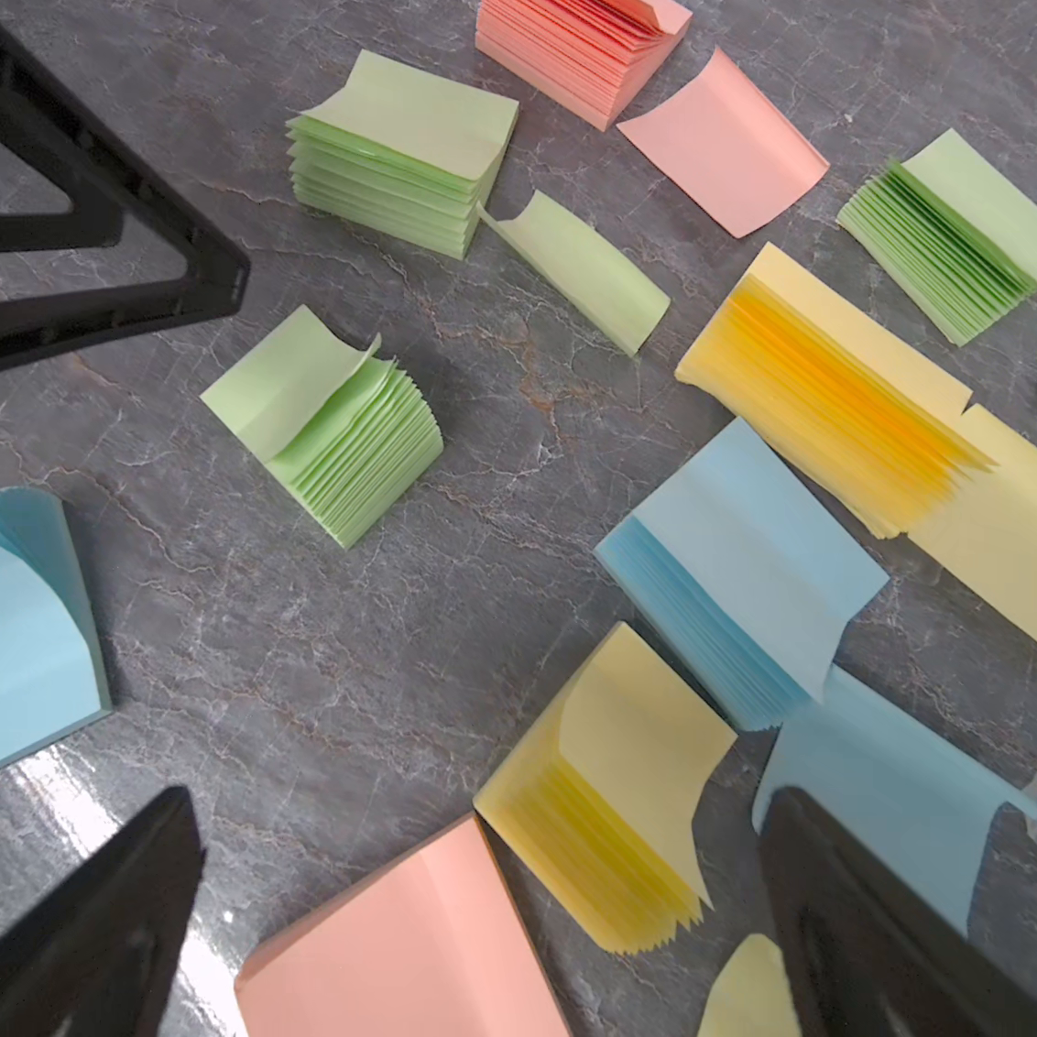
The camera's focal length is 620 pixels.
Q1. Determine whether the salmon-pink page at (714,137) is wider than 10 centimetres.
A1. no

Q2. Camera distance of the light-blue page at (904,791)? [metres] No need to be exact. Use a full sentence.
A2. The distance from the camera to the light-blue page at (904,791) is 0.22 metres.

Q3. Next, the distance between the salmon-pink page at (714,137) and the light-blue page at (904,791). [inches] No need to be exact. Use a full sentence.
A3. A straight line from the salmon-pink page at (714,137) to the light-blue page at (904,791) would be 11 inches long.

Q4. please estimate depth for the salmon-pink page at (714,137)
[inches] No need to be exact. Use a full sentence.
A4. From the lens, the salmon-pink page at (714,137) is about 12 inches away.

